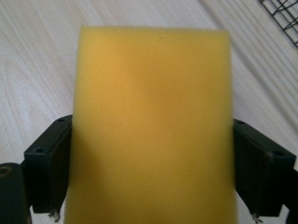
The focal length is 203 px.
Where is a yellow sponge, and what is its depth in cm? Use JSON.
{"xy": [152, 126], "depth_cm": 8.4}
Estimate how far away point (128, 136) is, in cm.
8.3
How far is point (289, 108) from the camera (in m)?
0.138
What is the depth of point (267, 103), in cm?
13.9
